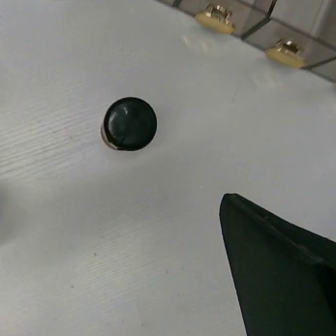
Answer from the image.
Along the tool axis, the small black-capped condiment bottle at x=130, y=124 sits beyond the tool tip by 4.5 in.
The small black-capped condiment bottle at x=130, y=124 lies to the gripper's right.
